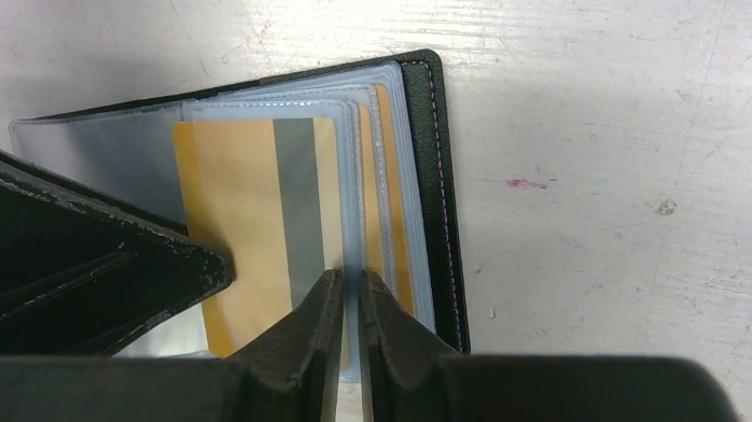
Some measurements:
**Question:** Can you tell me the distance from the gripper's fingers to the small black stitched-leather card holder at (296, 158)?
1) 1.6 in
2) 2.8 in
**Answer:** 1

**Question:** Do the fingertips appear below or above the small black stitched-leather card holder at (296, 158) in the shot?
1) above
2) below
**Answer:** 2

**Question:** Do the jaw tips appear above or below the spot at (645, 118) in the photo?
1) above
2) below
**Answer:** 2

